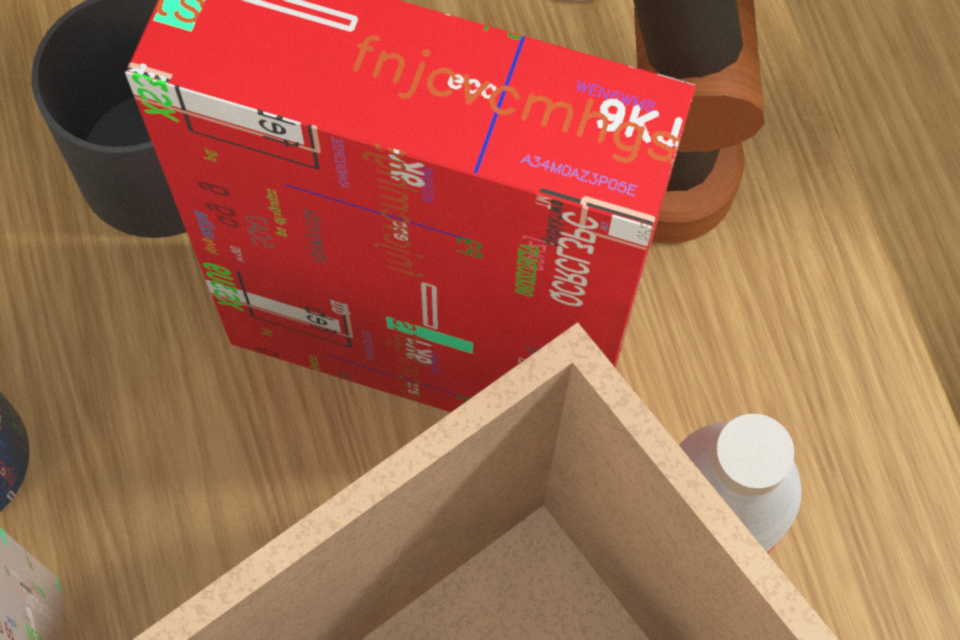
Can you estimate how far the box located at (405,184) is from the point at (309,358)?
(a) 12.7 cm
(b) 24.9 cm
b

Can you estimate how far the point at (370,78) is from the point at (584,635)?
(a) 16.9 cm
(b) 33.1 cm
b

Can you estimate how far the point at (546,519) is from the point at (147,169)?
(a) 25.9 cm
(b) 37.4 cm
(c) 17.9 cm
a

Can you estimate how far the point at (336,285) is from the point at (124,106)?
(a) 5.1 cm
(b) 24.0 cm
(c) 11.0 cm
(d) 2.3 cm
b

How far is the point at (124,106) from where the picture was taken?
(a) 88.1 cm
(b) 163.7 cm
a

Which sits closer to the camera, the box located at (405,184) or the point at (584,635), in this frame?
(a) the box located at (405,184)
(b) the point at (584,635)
a

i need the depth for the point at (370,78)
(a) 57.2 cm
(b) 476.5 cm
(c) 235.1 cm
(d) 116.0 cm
a

